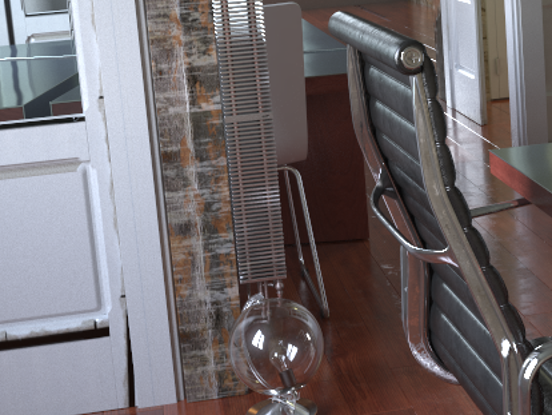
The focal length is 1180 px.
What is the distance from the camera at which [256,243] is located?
9.38ft

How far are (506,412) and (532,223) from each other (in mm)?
2782

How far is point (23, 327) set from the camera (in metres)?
2.90

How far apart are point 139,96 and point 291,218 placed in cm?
116

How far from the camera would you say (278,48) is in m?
3.14

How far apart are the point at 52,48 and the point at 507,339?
1.63 metres

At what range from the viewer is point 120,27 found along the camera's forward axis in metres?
2.72

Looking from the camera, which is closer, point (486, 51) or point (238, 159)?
point (238, 159)

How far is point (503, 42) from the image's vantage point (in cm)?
636

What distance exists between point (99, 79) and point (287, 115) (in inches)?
25.8

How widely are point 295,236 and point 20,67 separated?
1.35 m

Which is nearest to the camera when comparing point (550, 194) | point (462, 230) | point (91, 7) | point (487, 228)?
point (462, 230)

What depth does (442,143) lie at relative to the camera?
4.45 feet

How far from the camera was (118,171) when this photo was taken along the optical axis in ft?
9.20

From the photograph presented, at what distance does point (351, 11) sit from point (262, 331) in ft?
31.1

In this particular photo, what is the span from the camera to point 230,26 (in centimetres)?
271

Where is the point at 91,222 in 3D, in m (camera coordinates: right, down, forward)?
(-0.44, 0.03, 2.86)

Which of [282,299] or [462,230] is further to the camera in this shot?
[282,299]

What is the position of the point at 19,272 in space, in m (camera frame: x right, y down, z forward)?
(-0.61, 0.15, 2.86)

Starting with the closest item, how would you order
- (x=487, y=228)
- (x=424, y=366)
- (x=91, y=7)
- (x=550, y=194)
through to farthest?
1. (x=550, y=194)
2. (x=424, y=366)
3. (x=91, y=7)
4. (x=487, y=228)

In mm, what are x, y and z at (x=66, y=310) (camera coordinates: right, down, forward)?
(-501, 242, 2896)

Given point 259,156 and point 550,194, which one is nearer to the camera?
point 550,194

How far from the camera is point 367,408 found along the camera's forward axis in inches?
111
